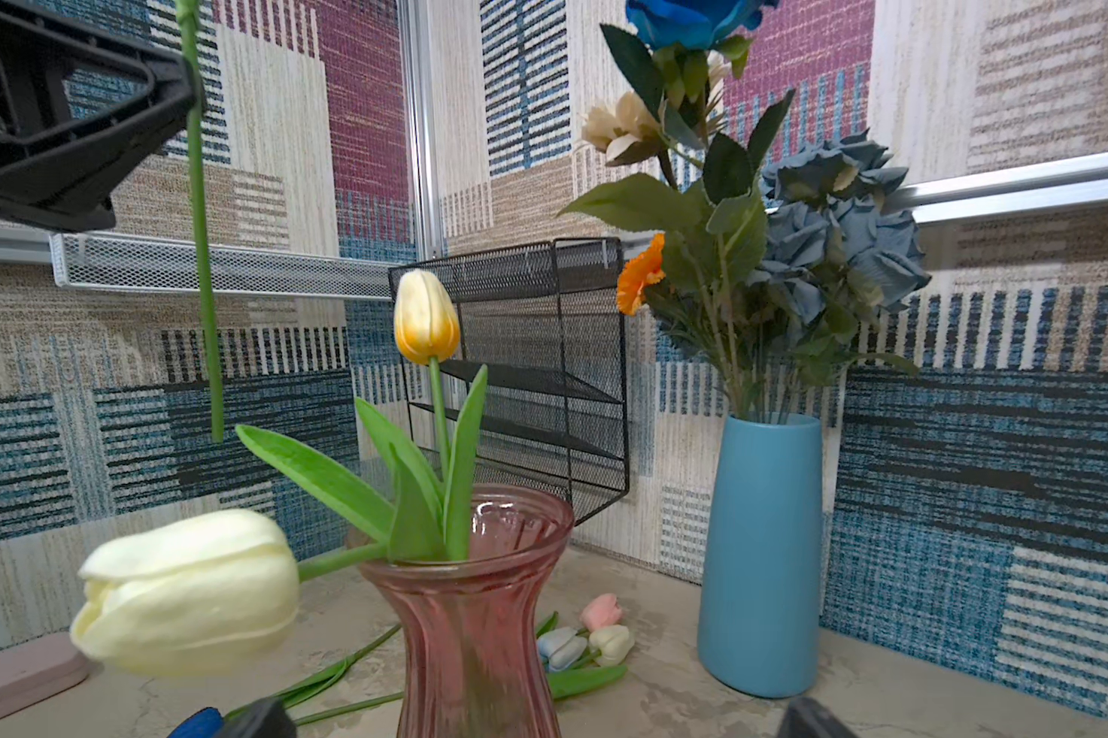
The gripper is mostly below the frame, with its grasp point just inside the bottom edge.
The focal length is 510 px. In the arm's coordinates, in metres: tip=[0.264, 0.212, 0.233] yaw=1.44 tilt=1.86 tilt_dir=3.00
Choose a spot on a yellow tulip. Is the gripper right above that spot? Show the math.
Yellow tulip: at (426, 316)
Where the gripper would land: below the picture
Error right in the picture ≈ -0.049 m
Error up in the picture ≈ 0.178 m
Picture right, in the arm's axes = (cos(yaw), sin(yaw)) = (cos(1.44), sin(1.44)) = (0.130, 0.991)
Picture up, in the arm's axes = (-sin(yaw), cos(yaw)) = (-0.991, 0.130)
Move = error right × picture right + error up × picture up = -0.049 × (0.130, 0.991) + 0.178 × (-0.991, 0.130) = (-0.183, -0.025) m
New position = tip + move = (0.264, 0.212) + (-0.183, -0.025) = (0.081, 0.187) m
Length of the move = √((-0.183)² + (-0.025)²) = 0.185 m
Lined up (within 0.02 m)? 0.185 ≥ 0.02, so no
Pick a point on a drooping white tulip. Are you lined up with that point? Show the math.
Drooping white tulip: at (188, 593)
Where the gripper would land: below the picture
Error right in the picture ≈ -0.077 m
Error up in the picture ≈ 0.025 m
Picture right, in the arm's axes = (cos(yaw), sin(yaw)) = (cos(1.44), sin(1.44)) = (0.130, 0.991)
Picture up, in the arm's axes = (-sin(yaw), cos(yaw)) = (-0.991, 0.130)
Move = error right × picture right + error up × picture up = -0.077 × (0.130, 0.991) + 0.025 × (-0.991, 0.130) = (-0.035, -0.073) m
New position = tip + move = (0.264, 0.212) + (-0.035, -0.073) = (0.229, 0.139) m
Length of the move = √((-0.035)² + (-0.073)²) = 0.081 m
Lined up (within 0.02 m)? 0.081 ≥ 0.02, so no
